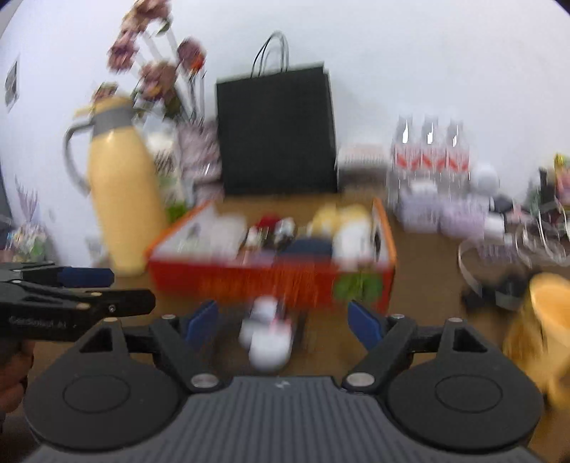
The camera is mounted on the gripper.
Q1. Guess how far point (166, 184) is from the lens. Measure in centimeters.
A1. ~59.5 cm

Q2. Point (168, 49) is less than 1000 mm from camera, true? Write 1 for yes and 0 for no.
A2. 1

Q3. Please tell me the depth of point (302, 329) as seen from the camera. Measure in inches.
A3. ~11.2 in

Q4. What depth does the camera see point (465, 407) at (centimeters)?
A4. ~3.9 cm

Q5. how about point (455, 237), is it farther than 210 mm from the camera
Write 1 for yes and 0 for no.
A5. 1

